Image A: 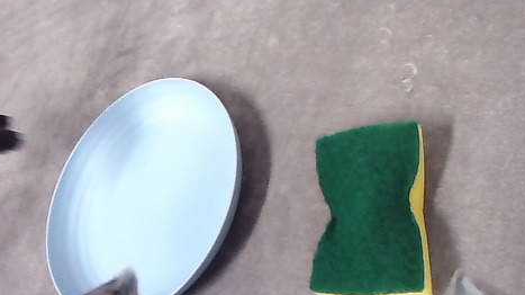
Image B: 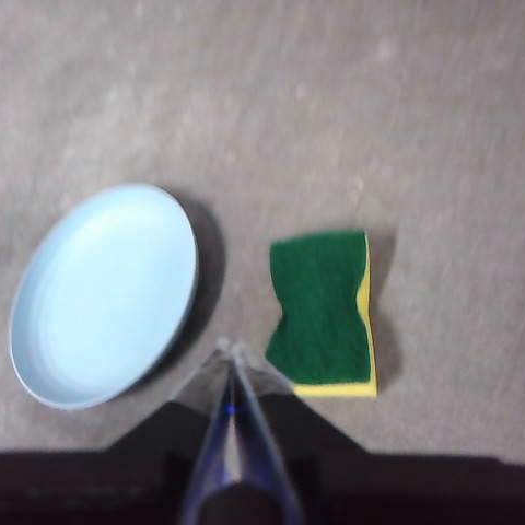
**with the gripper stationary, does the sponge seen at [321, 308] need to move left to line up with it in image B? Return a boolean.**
True

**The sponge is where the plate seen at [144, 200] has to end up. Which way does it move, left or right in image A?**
right

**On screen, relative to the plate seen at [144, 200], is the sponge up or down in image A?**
down

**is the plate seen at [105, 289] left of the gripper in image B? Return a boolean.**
True

